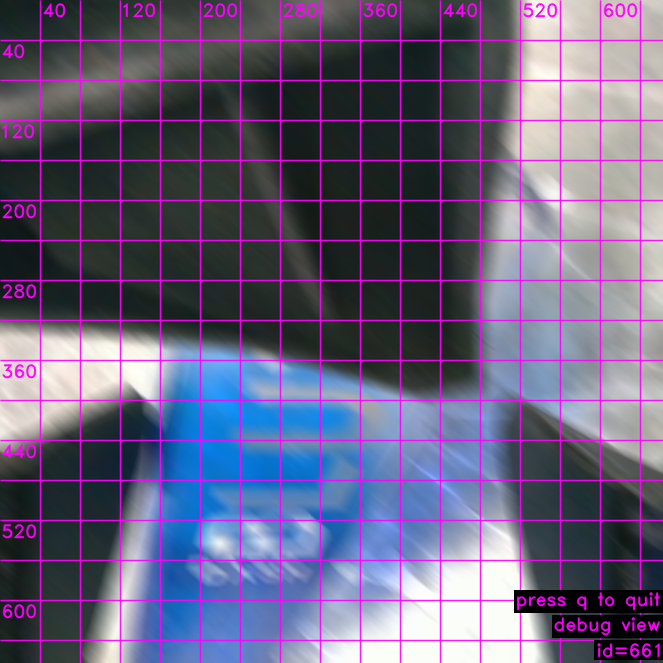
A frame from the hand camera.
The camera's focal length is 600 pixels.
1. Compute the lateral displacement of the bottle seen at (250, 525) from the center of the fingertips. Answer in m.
Left: 0.02 m
